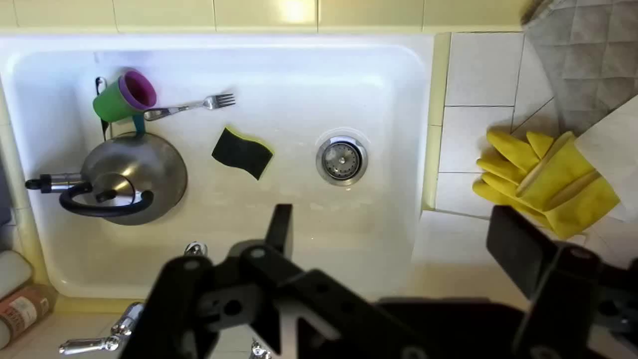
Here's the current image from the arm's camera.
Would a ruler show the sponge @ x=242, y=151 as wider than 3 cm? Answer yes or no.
yes
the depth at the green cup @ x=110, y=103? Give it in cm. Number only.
71
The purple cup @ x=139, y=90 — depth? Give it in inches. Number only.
29
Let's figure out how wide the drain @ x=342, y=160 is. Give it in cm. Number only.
11
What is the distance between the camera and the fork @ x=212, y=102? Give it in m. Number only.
0.76
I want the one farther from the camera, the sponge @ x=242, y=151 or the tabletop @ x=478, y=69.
sponge
